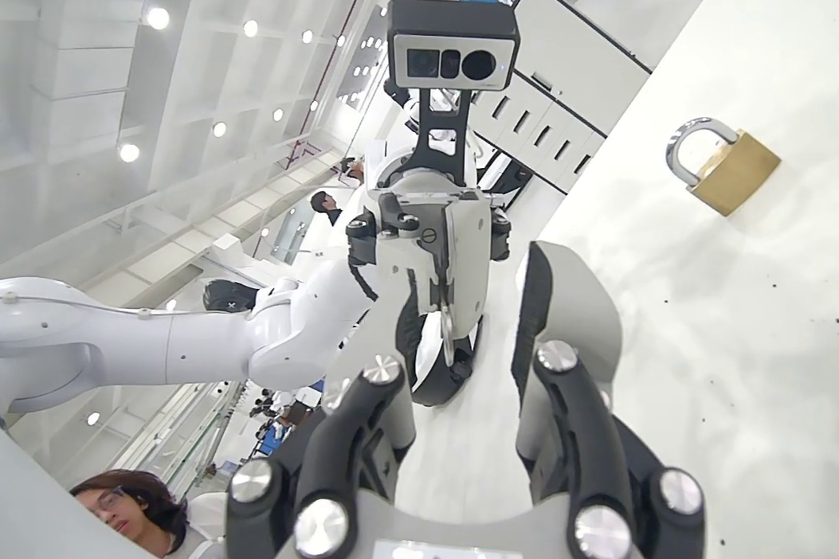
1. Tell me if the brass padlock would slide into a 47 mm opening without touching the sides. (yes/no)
No.
